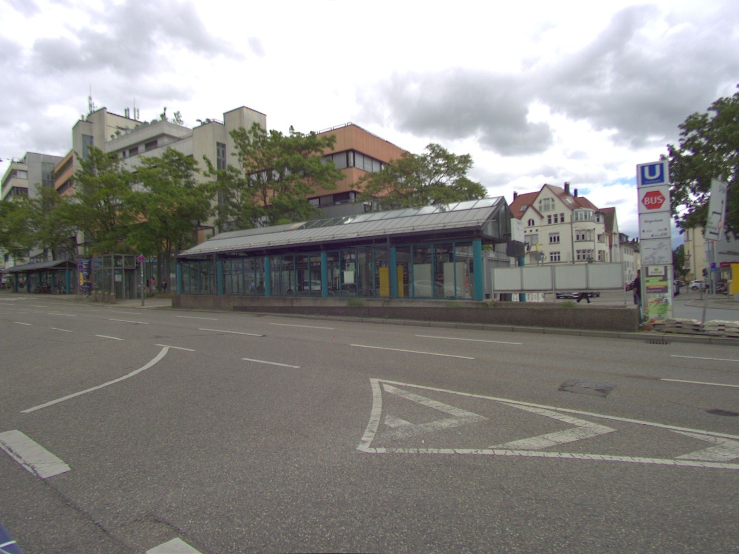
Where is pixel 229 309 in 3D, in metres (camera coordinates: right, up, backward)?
(-7.07, -1.60, -22.74)

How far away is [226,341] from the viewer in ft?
33.4

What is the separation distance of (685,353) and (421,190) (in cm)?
2198

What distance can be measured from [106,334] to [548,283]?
45.1 feet

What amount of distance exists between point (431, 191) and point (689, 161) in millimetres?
40249

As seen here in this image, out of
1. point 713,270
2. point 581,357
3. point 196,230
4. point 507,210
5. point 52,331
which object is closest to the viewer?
point 581,357

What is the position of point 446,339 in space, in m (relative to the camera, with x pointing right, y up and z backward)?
(1.93, -1.53, -11.90)

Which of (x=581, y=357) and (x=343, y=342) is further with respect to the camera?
(x=343, y=342)

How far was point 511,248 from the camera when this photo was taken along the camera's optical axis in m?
19.5

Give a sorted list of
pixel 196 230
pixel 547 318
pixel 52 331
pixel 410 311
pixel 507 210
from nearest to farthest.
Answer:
pixel 52 331 < pixel 547 318 < pixel 410 311 < pixel 507 210 < pixel 196 230

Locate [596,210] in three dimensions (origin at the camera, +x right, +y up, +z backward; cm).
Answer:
(3766, 1082, -8014)

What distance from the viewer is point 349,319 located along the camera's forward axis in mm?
18201

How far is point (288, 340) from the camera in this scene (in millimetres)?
10664

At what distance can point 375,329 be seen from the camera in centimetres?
1392

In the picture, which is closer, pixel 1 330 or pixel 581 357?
pixel 581 357

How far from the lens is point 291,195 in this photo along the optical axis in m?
34.3

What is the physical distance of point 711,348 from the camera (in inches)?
426

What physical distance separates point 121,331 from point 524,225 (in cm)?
1649

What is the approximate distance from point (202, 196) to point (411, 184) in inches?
690

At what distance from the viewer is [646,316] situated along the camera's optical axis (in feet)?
47.0

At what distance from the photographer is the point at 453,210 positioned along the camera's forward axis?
66.6 feet

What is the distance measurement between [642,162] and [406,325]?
867cm

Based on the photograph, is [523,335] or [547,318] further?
[547,318]
